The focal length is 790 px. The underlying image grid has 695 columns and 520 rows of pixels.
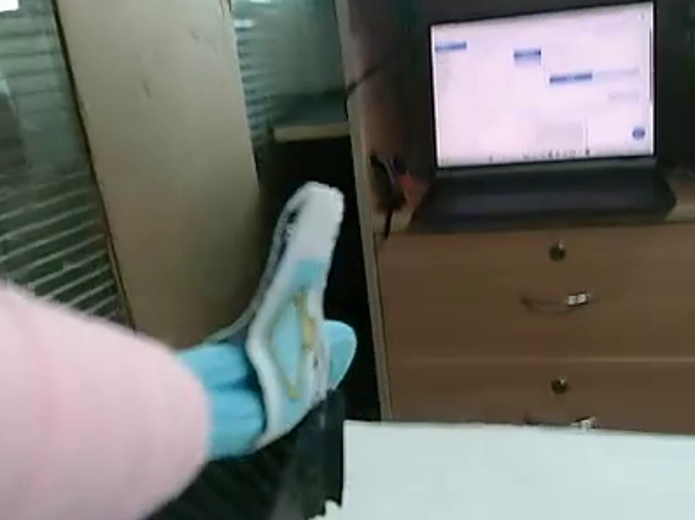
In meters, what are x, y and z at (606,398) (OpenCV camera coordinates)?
(0.338, 0.181, 1.027)

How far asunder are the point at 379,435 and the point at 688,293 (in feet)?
2.418

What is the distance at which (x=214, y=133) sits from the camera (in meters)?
1.262

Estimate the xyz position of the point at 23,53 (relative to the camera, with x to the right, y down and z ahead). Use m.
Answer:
(-0.377, -0.240, 0.945)

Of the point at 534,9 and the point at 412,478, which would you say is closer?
the point at 412,478

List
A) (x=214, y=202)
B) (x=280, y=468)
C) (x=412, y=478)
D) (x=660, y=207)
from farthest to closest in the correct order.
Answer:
(x=214, y=202) → (x=660, y=207) → (x=412, y=478) → (x=280, y=468)

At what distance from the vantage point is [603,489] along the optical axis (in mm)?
285

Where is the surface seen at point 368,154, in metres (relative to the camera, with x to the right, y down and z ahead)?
(0.028, -0.138, 1.051)

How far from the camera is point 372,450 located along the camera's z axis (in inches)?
13.09

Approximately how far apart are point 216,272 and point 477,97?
0.482m

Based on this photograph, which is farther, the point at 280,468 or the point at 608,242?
the point at 608,242

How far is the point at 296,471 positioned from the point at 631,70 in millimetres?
1087

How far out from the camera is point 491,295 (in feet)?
3.356

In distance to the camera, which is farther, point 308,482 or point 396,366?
point 396,366

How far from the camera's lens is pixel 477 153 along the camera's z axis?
3.828 ft

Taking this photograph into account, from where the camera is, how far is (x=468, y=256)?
1015 mm

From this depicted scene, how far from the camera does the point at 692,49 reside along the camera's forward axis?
1.056 metres

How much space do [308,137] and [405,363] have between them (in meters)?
0.548

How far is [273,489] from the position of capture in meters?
0.105

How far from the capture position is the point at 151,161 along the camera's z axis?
1.120 m

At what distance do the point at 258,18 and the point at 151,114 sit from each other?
0.434 m

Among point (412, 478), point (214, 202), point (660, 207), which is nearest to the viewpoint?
point (412, 478)

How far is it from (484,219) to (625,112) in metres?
0.282
